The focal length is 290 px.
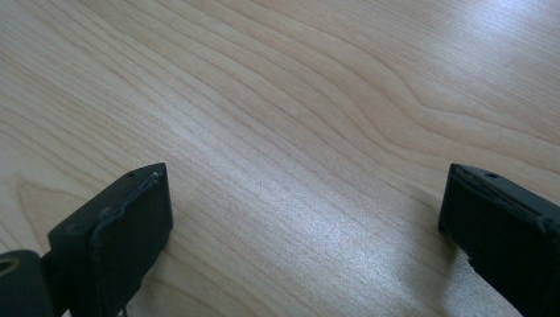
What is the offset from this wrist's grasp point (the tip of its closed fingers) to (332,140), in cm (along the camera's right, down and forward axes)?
(1.2, -1.3, 0.0)

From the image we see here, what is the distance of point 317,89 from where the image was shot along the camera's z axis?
124 mm

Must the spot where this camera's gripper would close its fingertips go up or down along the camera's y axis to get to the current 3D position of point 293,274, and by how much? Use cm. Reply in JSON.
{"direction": "down", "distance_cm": 3.0}

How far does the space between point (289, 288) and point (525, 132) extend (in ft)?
0.362

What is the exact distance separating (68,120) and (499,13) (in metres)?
0.211

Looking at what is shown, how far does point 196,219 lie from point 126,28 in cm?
10.9

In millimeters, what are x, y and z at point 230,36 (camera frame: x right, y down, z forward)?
(-24, -59, 140)

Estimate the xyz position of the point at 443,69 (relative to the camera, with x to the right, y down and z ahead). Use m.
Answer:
(0.074, -0.040, 0.129)

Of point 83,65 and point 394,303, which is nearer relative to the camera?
point 394,303

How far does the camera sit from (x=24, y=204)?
3.99 inches

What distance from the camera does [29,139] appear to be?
0.373 ft

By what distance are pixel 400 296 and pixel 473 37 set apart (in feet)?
0.416

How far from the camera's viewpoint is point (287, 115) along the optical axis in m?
0.118

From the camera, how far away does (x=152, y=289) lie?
8.9cm

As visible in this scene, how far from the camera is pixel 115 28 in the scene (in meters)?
0.143

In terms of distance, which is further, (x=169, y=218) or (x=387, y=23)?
(x=387, y=23)

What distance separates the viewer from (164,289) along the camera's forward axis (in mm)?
89

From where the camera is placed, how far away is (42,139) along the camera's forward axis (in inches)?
4.47

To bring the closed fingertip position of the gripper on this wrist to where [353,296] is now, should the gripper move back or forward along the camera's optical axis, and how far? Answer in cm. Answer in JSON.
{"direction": "back", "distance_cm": 2.5}

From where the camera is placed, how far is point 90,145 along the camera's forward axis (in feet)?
0.368

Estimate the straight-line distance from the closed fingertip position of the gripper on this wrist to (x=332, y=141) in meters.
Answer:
0.017

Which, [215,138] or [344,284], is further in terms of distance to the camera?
[215,138]

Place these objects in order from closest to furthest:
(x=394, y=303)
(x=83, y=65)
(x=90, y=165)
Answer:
(x=394, y=303), (x=90, y=165), (x=83, y=65)

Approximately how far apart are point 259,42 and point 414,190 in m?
0.095

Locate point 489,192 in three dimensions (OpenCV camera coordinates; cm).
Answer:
(5.0, 0.8, 6.8)

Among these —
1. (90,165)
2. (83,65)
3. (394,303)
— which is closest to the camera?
(394,303)

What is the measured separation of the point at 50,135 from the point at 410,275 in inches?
5.63
